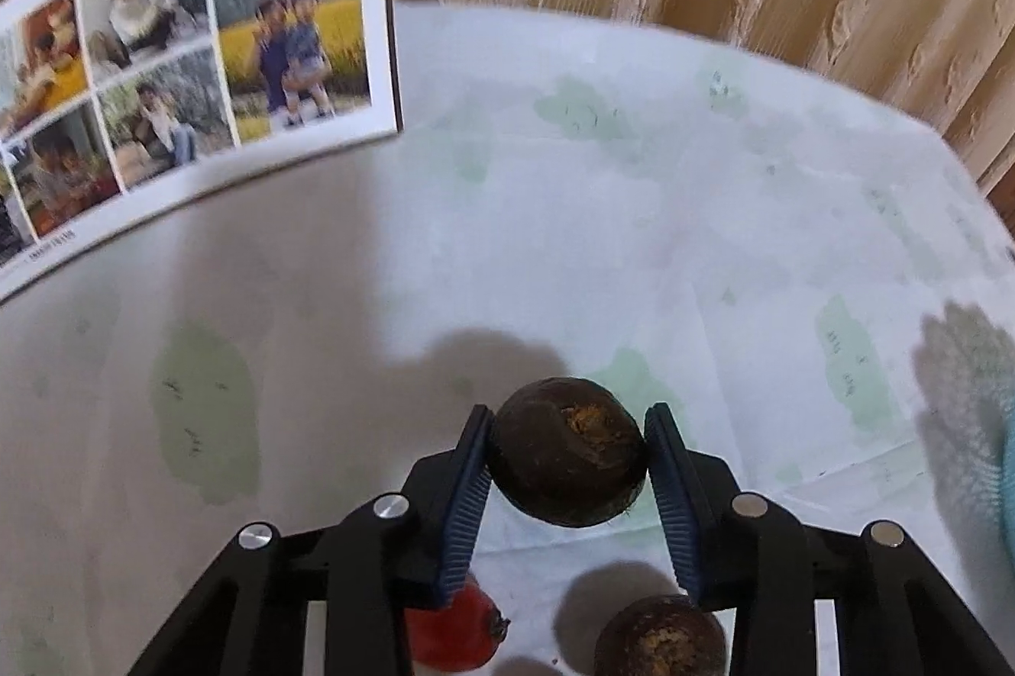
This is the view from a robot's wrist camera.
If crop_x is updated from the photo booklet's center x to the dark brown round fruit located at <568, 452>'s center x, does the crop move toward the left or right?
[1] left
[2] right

2

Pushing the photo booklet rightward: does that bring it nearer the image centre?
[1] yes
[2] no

1

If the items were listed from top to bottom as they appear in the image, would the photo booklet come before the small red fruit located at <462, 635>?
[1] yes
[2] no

1

